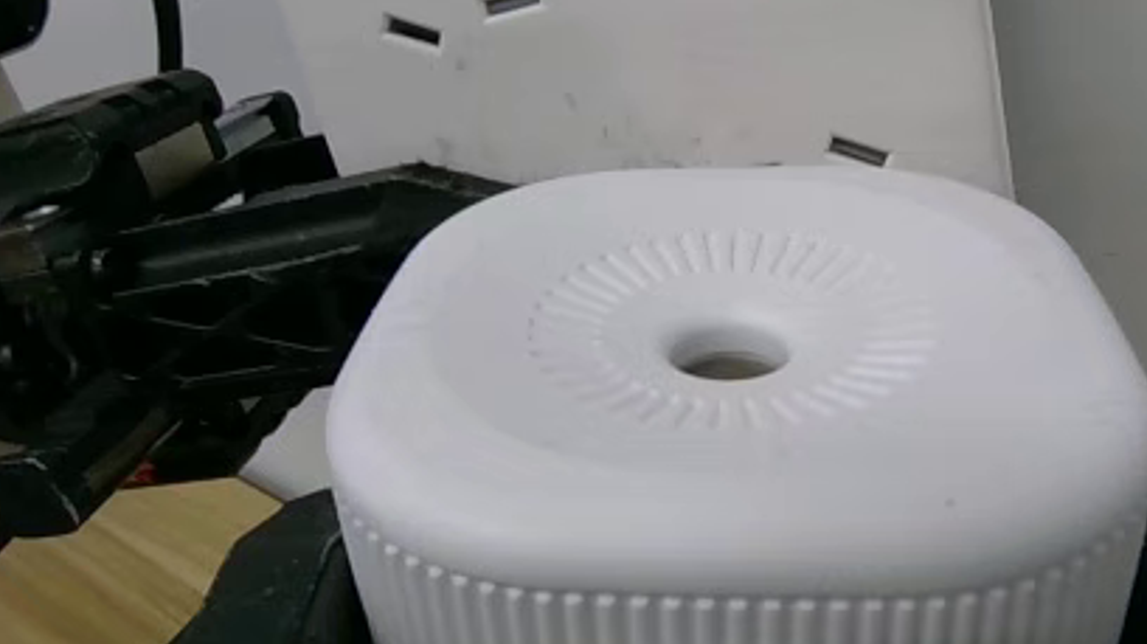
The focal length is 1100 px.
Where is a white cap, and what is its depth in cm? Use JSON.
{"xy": [746, 476], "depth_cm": 6.5}
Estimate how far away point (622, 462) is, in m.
0.066
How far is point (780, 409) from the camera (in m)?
0.072
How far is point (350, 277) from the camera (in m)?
0.142
